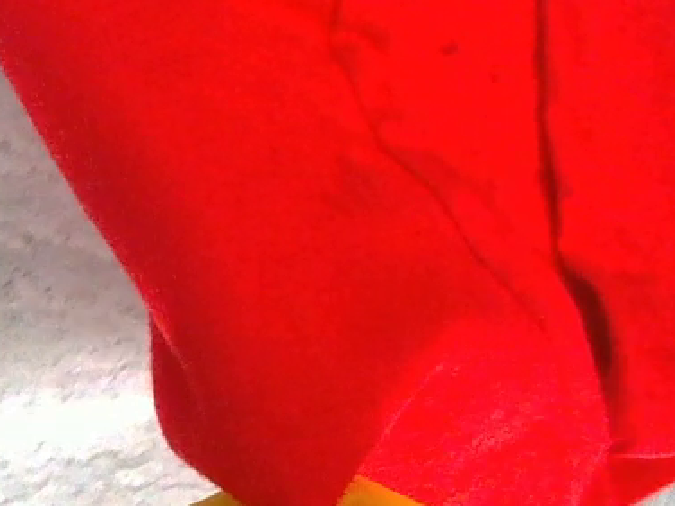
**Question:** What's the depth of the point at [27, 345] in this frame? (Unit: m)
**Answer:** 0.136

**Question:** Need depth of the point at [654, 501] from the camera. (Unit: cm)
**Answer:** 26.4

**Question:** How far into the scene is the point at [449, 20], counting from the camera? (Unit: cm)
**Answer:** 17.6

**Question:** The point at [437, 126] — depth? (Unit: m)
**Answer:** 0.178

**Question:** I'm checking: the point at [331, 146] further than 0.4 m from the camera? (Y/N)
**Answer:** N

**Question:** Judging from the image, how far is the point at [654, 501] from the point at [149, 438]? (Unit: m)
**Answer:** 0.199

